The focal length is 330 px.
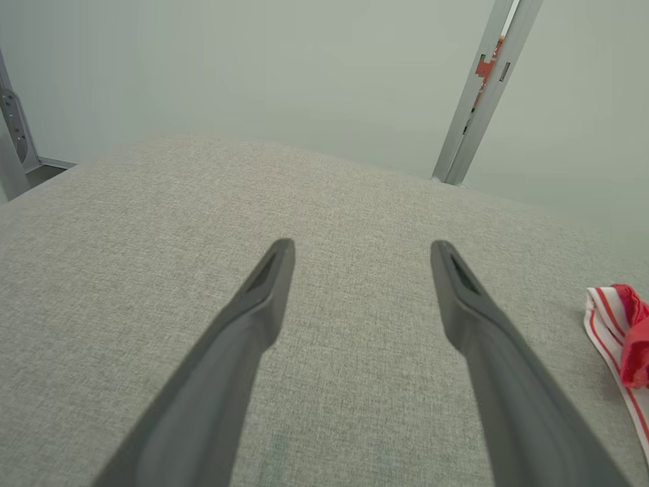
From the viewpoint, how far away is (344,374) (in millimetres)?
185

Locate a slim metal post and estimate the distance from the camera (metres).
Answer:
[480, 94], 0.619 metres

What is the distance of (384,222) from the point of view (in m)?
0.303

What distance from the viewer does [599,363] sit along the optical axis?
20.7cm

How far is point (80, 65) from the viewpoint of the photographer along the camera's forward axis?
717 mm

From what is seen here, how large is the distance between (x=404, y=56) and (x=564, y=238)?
1.498ft

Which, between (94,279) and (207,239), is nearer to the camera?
(94,279)

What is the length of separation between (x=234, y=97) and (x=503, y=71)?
54.6cm

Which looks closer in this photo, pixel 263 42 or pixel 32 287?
pixel 32 287

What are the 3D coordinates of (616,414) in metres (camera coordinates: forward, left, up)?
(0.180, -0.174, -0.104)

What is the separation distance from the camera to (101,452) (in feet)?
0.482

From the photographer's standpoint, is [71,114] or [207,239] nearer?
[207,239]

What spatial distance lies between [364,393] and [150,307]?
13.4 cm

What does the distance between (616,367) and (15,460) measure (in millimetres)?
330

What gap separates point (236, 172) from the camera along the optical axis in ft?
1.139

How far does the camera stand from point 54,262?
8.86 inches

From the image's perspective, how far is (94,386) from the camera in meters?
0.167

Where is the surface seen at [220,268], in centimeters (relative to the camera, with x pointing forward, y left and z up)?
(23.4, 7.1, -1.7)
